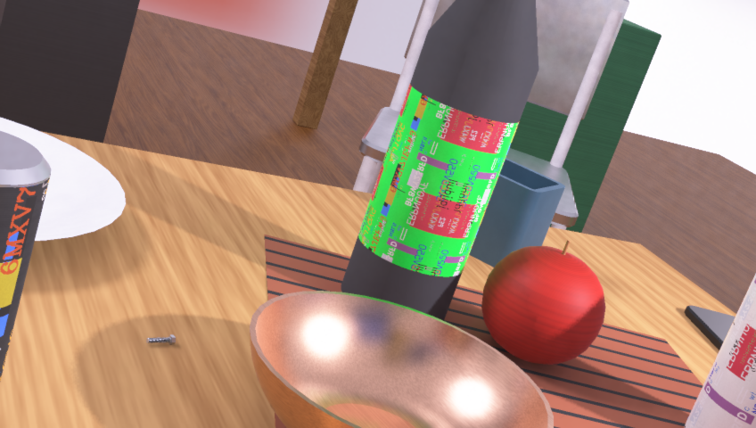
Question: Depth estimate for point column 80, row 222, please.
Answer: 25.8 inches.

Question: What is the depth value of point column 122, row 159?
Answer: 33.1 inches.

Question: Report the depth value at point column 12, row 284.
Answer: 15.4 inches.

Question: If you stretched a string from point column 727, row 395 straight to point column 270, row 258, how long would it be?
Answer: 12.4 inches.

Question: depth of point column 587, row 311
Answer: 27.0 inches.

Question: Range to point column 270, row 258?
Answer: 29.3 inches.

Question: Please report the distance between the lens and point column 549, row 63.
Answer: 90.9 inches.

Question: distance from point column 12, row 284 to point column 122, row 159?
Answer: 18.1 inches.

